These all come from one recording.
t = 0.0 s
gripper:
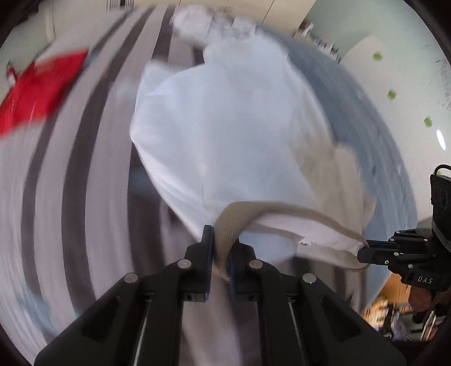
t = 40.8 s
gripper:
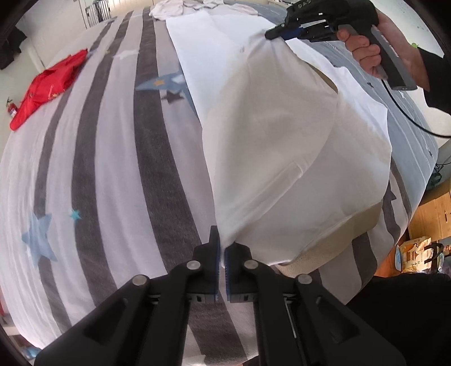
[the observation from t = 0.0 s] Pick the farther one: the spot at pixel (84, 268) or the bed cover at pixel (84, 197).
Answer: bed cover at pixel (84, 197)
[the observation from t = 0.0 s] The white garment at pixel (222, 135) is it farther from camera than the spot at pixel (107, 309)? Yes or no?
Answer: yes
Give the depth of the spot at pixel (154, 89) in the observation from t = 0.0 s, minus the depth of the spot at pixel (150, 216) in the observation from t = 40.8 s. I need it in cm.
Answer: 6.9
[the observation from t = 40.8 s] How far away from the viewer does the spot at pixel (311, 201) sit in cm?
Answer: 17.3
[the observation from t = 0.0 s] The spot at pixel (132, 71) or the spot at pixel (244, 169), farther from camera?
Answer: spot at pixel (132, 71)
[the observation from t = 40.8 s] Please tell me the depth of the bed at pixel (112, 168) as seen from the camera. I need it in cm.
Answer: 17.7
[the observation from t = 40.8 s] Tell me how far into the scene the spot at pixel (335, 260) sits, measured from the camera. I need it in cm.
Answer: 15.5
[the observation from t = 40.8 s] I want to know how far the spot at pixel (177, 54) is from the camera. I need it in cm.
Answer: 27.2
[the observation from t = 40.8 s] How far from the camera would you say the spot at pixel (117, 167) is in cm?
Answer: 17.8
